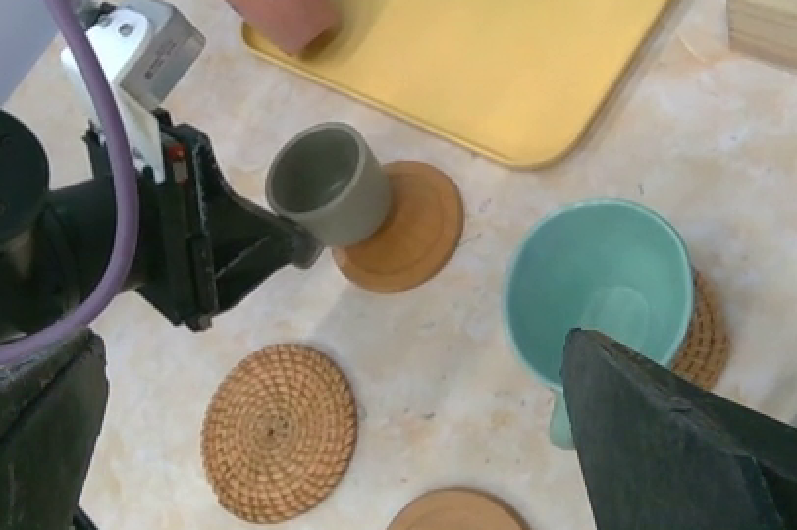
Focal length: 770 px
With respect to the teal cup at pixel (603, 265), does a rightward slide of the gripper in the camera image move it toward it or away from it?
toward it
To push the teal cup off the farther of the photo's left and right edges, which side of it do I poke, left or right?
right
